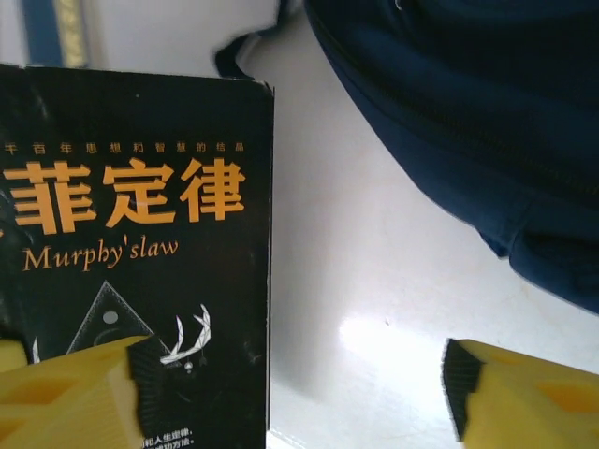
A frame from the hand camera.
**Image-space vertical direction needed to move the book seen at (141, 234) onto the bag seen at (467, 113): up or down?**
up

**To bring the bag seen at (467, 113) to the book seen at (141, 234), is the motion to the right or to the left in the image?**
left

